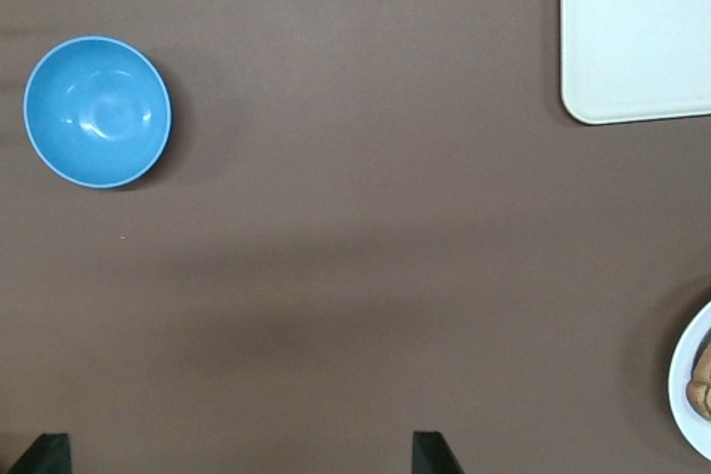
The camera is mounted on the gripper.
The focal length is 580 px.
Determine whether the blue bowl is narrower than 30 cm.
Yes.

What distance is the blue bowl from the camera at?
About 55.3 cm.

